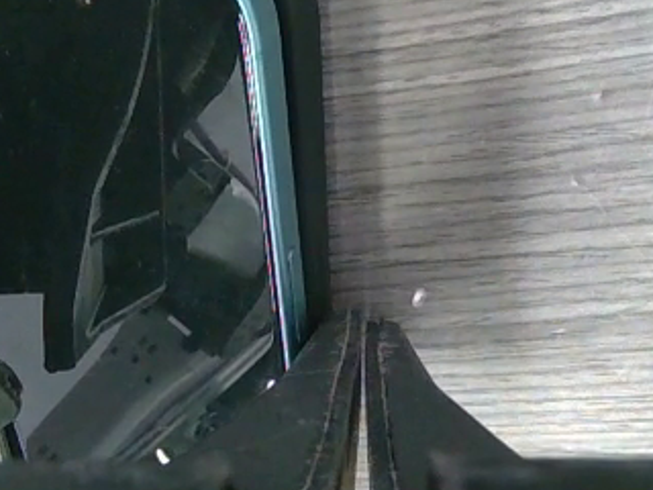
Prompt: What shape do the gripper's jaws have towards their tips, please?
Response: Tapered, narrowing towards the tips.

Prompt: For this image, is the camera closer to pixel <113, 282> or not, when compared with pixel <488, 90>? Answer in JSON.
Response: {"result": false}

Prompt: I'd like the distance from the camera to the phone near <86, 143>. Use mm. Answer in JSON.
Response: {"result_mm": 136}

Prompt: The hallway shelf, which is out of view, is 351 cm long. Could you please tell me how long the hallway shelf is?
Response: The hallway shelf is 351 cm long.

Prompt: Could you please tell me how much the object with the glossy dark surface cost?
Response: Sorry, the photo can't show that.

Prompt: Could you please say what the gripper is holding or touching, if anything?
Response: The dark jaws appear closed with nothing held between them, though their tips are right beside the teal-edged object and may be touching it.

